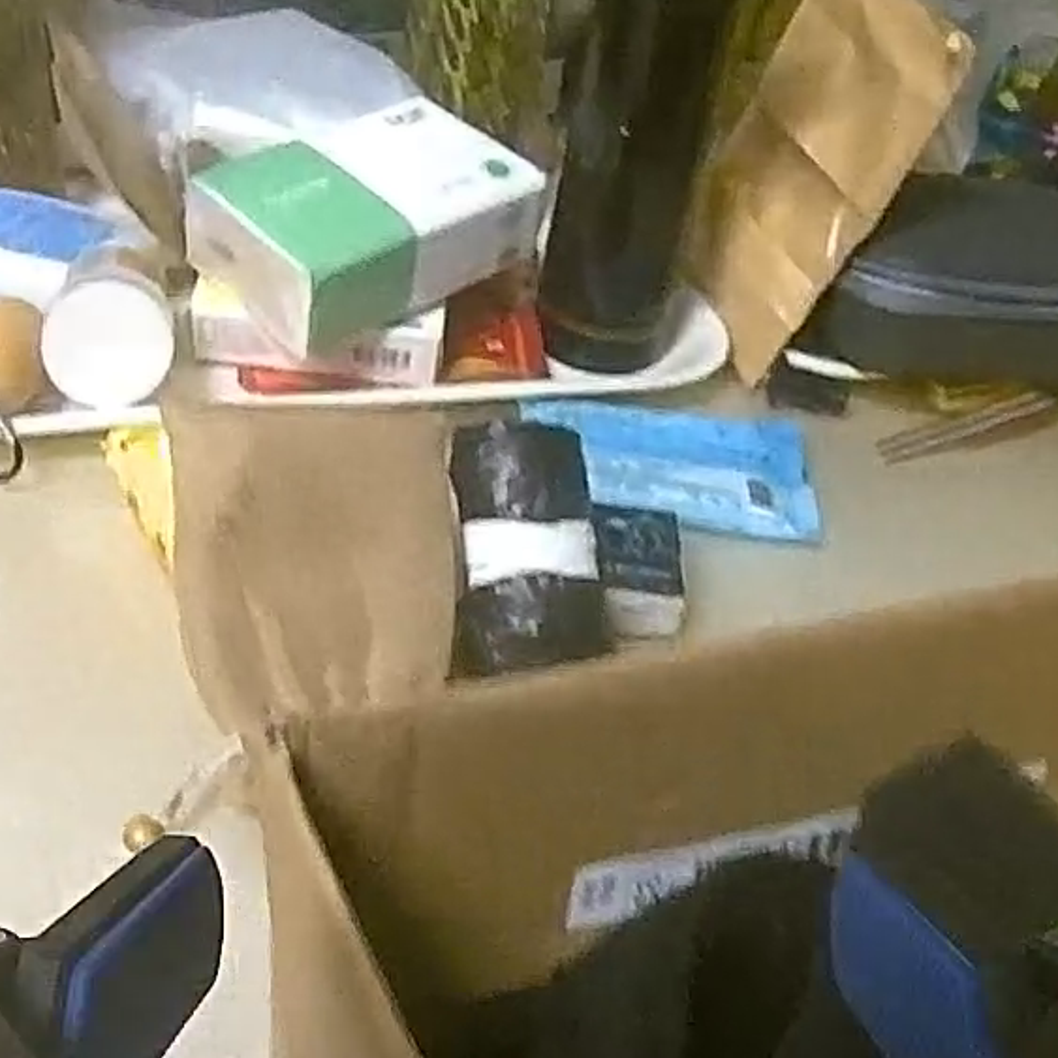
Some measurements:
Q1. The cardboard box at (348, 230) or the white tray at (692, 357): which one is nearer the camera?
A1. That would be the cardboard box.

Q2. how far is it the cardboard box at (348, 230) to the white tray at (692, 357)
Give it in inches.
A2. Just about 7.3 inches.

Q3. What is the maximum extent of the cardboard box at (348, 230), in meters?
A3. Roughly 0.140 meters.

